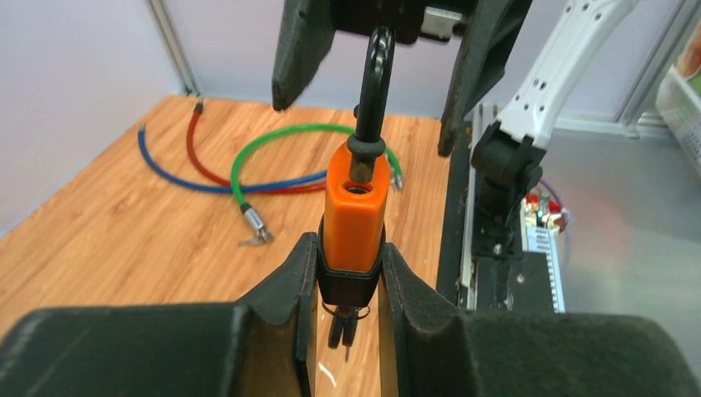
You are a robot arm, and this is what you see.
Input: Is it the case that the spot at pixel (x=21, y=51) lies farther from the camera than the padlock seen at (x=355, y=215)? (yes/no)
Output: yes
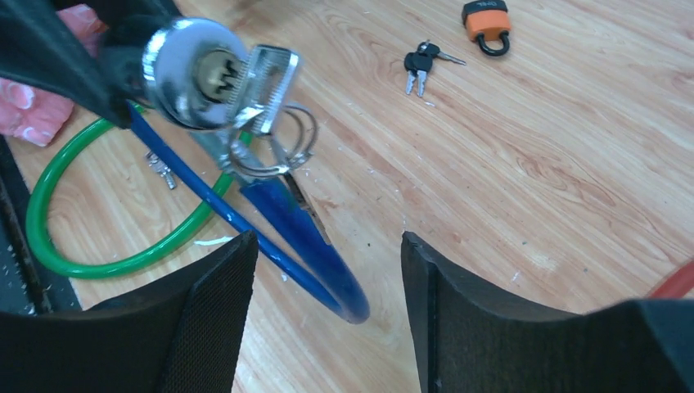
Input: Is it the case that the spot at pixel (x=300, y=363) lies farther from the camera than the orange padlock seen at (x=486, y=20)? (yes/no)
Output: no
